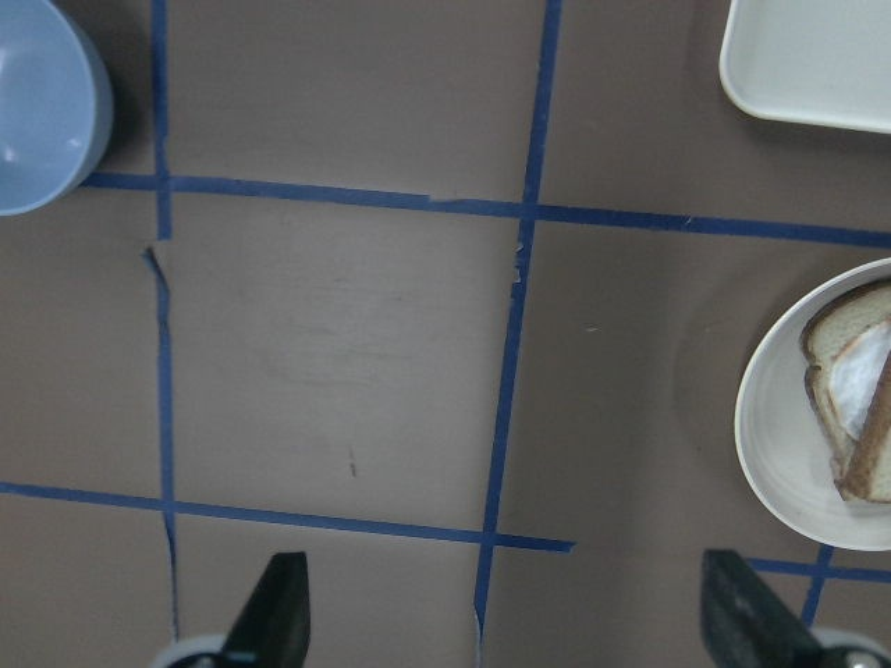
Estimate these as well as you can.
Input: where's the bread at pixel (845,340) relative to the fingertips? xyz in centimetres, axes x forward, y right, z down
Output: (21.4, 21.8, -5.4)
